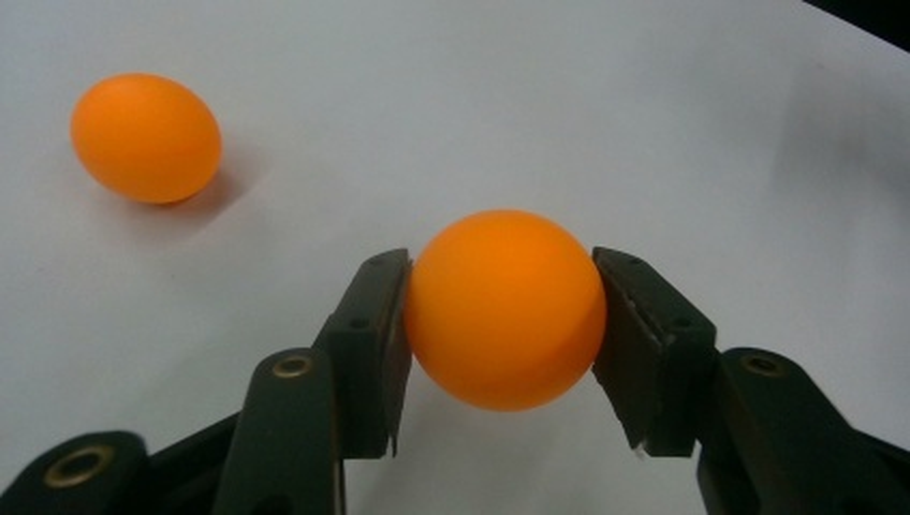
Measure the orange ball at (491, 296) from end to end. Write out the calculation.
Physical size ~ 3.3 cm
Edge pixels: (434, 239), (575, 380)
Size in the image = sqrt((575 - 434)**2 + (380 - 239)**2) = 199 px
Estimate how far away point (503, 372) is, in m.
0.07
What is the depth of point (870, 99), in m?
0.30
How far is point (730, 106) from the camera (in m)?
0.26
